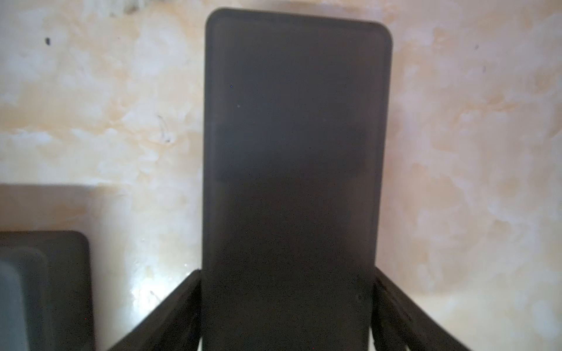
Between the surface at (180, 125) and the black pencil case near (294, 136), the one that lies farther from the camera is the surface at (180, 125).
Looking at the surface at (465, 226) and the surface at (322, 94), the one further back is the surface at (465, 226).
For the surface at (478, 113) versus the surface at (248, 276), closer to the camera is the surface at (248, 276).
The estimated depth of the surface at (459, 278) from the camera is 11.1 centimetres.
The distance from the black pencil case near (294, 136) to the surface at (465, 226) is 11.1 centimetres.
In camera coordinates, the surface at (451, 296) has a depth of 11.1 centimetres.
